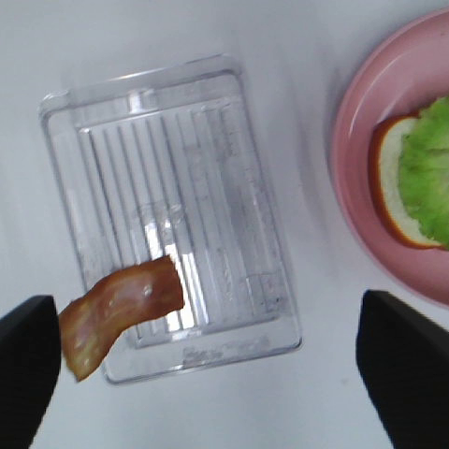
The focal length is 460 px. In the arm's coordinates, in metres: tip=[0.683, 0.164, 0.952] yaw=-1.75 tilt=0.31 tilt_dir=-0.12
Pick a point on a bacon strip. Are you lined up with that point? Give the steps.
Bacon strip: at (143, 292)
Where the gripper would land: (206, 231)
Error right in the picture ≈ -0.047 m
Error up in the picture ≈ -0.046 m
Picture right, in the arm's axes = (cos(yaw), sin(yaw)) = (cos(-1.75), sin(-1.75)) = (-0.178, -0.984)
Picture up, in the arm's axes = (-sin(yaw), cos(yaw)) = (0.984, -0.178)
Move = error right × picture right + error up × picture up = -0.047 × (-0.178, -0.984) + (-0.046) × (0.984, -0.178) = (-0.037, 0.054) m
Goal = tip + move = (0.683, 0.164) + (-0.037, 0.054) = (0.646, 0.218) m
Length of the move = √((-0.037)² + 0.054²) = 0.065 m
Lined up (within 0.02 m)? 0.065 ≥ 0.02, so no
